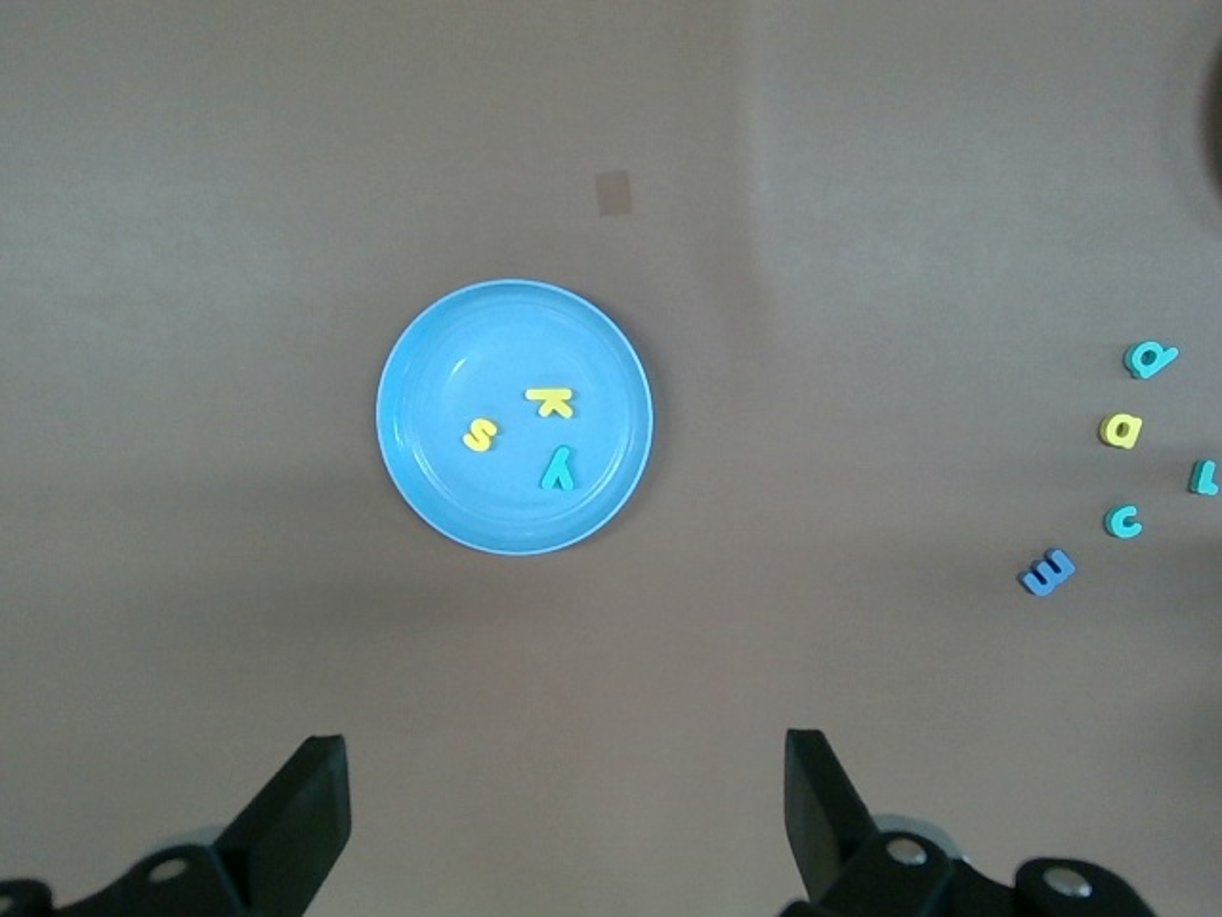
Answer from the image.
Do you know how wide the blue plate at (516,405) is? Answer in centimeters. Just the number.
19.8

